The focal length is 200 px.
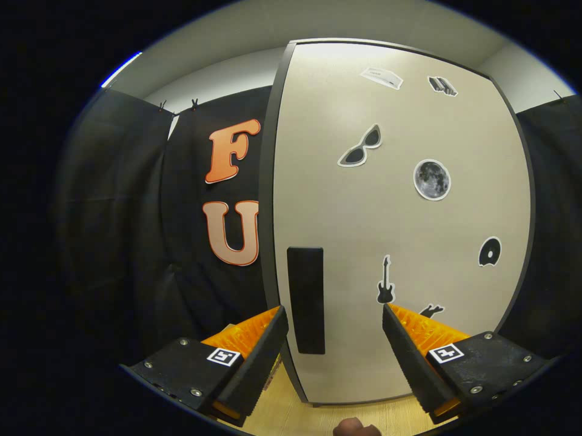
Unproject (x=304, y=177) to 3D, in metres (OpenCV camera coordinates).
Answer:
(0.011, -0.043, 0.178)

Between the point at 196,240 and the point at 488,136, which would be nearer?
the point at 488,136

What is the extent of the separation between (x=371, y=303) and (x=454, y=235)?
115 millimetres

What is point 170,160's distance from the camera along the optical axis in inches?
34.33

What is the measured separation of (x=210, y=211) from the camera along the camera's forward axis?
0.797 meters

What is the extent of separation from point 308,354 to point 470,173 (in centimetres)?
30.4

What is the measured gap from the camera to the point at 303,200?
0.586 feet

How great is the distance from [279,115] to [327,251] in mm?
164

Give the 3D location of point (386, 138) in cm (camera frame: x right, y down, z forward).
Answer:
(8.6, -8.9, 15.8)

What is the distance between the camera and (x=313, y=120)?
17.4 centimetres

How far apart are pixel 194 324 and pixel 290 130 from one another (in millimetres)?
1097

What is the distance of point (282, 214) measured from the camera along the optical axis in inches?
7.24

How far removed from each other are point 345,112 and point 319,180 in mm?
87

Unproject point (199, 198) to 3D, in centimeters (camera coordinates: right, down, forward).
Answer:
(-41.2, -10.2, 82.0)

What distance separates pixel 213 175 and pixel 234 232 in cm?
29.4

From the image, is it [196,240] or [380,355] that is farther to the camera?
[196,240]

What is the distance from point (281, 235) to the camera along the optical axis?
0.607 feet

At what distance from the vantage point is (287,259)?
0.602 ft

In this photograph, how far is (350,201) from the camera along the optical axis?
6.65 inches

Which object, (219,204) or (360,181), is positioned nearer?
(360,181)

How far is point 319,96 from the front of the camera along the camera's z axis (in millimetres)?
171
